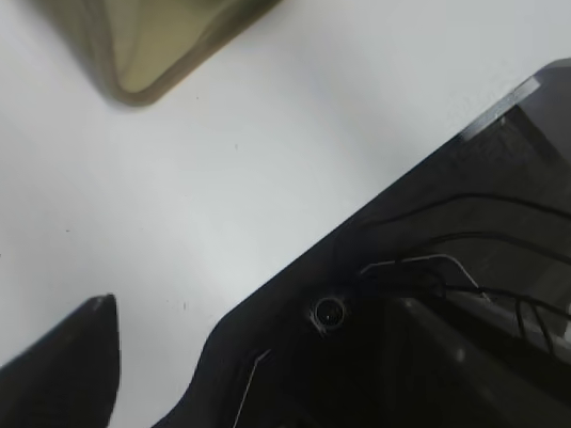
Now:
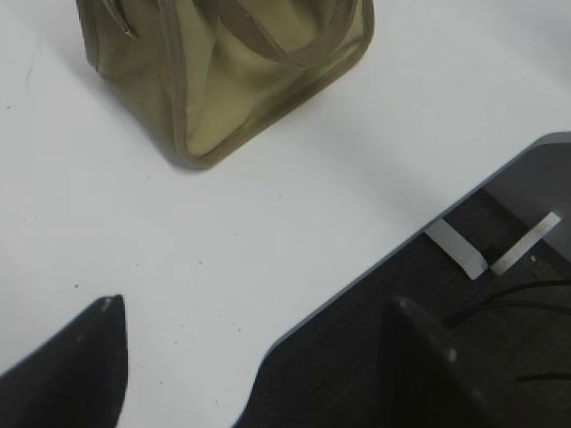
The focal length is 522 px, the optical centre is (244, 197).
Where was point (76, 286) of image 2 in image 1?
[4, 255]
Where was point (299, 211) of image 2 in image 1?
[255, 160]
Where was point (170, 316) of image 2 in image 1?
[110, 287]
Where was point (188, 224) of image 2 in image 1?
[128, 177]
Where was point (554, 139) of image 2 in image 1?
[557, 63]
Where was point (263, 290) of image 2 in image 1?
[211, 256]
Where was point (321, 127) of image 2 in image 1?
[287, 46]
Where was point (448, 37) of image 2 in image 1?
out of view
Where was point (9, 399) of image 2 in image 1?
on the gripper
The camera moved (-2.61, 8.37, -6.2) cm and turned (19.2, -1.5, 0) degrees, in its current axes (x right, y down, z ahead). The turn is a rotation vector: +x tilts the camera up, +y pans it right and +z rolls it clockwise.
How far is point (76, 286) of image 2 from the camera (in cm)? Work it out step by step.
Match in image 1: (4, 255)
Lens distortion: small
Corrected for the turn = (4, 255) rotated by (-19.2, 1.5, 0) degrees = (-3, 444)
Shift in y = 444 − 286 = 158 px
Pixels from centre = 444 − 197 = 247 px
Depth = (focal length × move down − pixels from centre × move ahead) ÷ shift = (522 × 8.37 − 247 × (-6.2)) ÷ 158 = (4369.14 − (-1531.4)) ÷ 158 = 5900.54 ÷ 158 = 37.3 cm
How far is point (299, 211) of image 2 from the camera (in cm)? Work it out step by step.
Match in image 1: (255, 160)
Lens distortion: small
Corrected for the turn = (255, 160) rotated by (-19.2, 1.5, 0) degrees = (269, 338)
Shift in y = 338 − 211 = 127 px
Pixels from centre = 338 − 197 = 141 px
Depth = (focal length × move down − pixels from centre × move ahead) ÷ shift = (522 × 8.37 − 141 × (-6.2)) ÷ 127 = (4369.14 − (-874.2)) ÷ 127 = 5243.34 ÷ 127 = 41.3 cm
